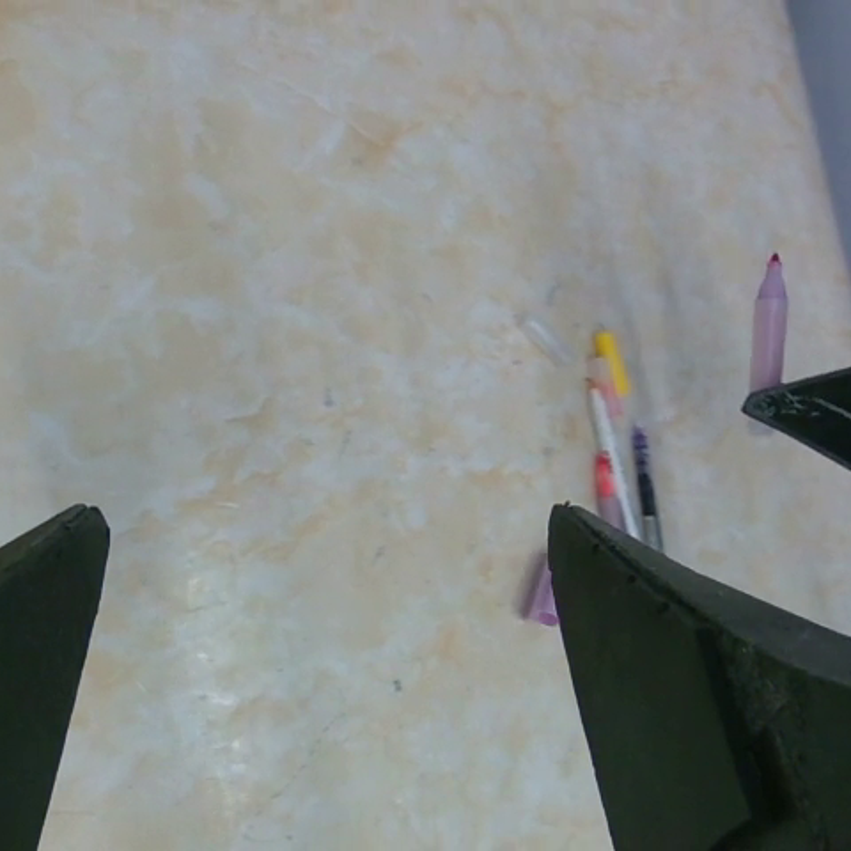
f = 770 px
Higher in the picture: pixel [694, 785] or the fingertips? the fingertips
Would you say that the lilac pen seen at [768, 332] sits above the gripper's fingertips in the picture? yes
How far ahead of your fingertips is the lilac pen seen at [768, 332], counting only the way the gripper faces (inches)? 9.2
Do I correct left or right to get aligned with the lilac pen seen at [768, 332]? right
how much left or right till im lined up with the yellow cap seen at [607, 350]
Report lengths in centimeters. right by 18.0
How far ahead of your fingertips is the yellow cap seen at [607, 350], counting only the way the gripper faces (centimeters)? 27.2
